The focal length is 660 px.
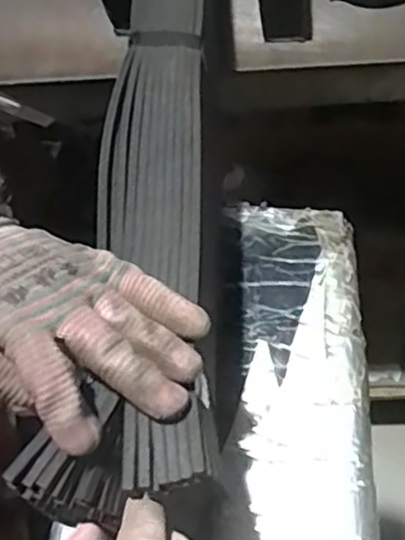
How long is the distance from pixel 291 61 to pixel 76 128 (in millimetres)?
955

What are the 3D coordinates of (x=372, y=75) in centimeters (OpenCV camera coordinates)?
(16.9, -19.4, 63.8)

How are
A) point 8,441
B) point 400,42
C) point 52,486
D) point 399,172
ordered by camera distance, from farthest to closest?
point 399,172, point 8,441, point 400,42, point 52,486

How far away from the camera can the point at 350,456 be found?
0.420m

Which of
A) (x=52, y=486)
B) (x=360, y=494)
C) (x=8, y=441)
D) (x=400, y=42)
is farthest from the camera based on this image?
(x=8, y=441)

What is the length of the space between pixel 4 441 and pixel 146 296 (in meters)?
0.433

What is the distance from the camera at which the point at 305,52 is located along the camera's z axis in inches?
25.56

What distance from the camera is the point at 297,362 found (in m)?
0.463

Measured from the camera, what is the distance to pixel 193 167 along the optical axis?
0.432 m

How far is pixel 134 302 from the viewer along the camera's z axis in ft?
1.177

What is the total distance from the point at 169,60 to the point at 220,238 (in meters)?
0.140

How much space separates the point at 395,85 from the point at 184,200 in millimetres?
334

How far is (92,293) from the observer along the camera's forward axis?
0.350 metres

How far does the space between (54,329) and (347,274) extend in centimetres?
24.8

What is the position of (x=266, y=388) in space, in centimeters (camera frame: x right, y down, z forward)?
(4.5, 8.1, 45.5)

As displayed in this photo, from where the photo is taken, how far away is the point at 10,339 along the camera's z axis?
0.326 meters

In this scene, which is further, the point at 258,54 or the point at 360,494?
the point at 258,54

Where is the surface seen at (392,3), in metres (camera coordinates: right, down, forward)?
(0.203, -0.286, 0.683)

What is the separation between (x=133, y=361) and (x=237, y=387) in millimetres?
145

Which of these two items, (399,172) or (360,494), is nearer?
(360,494)

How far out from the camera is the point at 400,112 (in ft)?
4.249

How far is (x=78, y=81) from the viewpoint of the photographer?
0.674 m

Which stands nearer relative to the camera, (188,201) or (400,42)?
(188,201)
